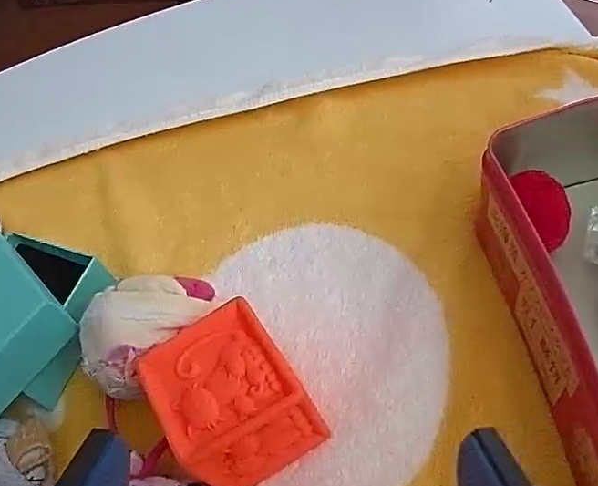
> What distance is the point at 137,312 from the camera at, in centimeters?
22.2 centimeters
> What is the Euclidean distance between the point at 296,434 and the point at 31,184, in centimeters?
28.7 centimeters
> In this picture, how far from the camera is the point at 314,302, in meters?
0.270 meters
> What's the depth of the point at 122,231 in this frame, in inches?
12.9 inches
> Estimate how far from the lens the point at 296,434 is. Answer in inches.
8.2 inches
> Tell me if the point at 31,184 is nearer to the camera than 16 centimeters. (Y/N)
N
